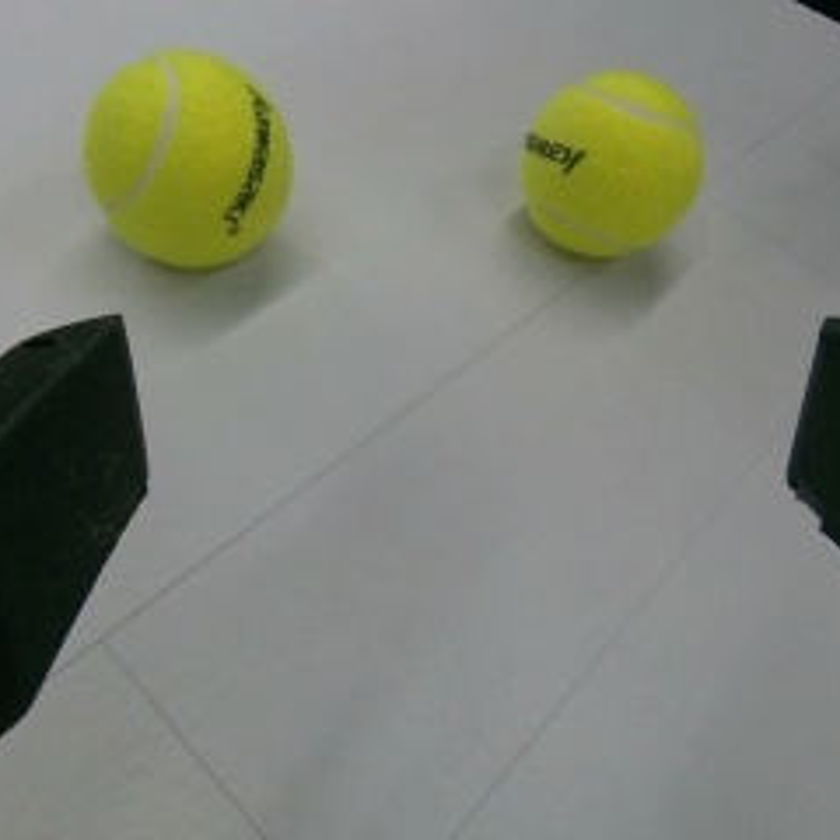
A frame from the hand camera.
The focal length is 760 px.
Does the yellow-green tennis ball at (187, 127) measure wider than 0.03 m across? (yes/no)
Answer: yes
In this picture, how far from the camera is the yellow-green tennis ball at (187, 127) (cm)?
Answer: 21.8 cm
